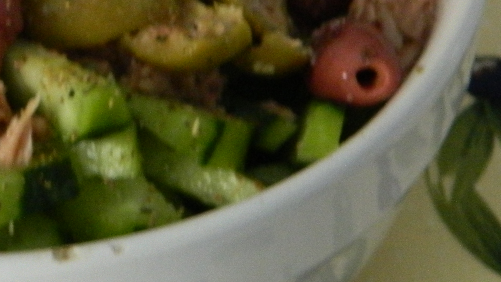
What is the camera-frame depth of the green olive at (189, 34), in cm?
44.3
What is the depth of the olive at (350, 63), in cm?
46.6
